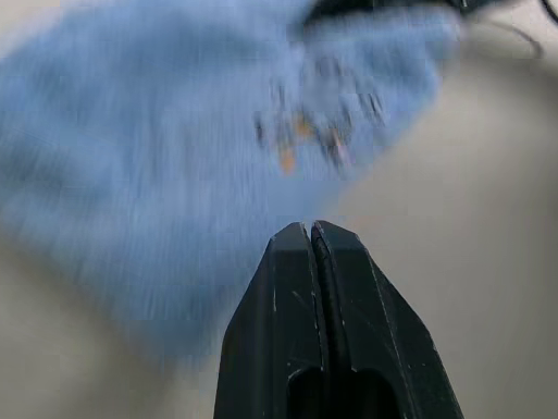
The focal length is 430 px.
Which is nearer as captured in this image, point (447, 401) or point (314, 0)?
point (447, 401)

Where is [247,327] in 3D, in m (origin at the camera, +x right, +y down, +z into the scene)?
(-0.005, 0.018, 0.065)

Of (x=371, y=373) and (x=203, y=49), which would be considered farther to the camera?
(x=203, y=49)

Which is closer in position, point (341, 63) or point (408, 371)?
point (408, 371)

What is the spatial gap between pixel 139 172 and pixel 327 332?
9.2 cm

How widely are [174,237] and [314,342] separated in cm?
7.0

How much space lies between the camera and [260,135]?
157 millimetres

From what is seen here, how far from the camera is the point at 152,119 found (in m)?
0.15

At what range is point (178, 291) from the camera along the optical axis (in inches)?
4.51

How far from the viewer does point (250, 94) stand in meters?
0.17

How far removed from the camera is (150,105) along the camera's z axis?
0.16 meters

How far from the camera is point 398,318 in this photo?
2.67 inches

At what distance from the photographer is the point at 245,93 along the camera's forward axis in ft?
0.56

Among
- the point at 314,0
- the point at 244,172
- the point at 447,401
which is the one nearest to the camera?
the point at 447,401

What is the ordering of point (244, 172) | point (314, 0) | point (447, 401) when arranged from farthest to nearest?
point (314, 0) → point (244, 172) → point (447, 401)

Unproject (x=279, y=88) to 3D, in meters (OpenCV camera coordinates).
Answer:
(0.000, -0.049, 0.174)

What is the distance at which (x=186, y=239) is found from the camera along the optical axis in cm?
12.1

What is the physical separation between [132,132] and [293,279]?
10.0 centimetres

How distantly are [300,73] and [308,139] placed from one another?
0.120 ft

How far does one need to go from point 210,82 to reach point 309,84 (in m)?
0.04

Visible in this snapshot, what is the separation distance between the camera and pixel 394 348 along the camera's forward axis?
0.06 m

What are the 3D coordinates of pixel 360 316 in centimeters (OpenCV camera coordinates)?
(1.2, 1.6, 6.6)

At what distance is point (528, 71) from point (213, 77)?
211 mm
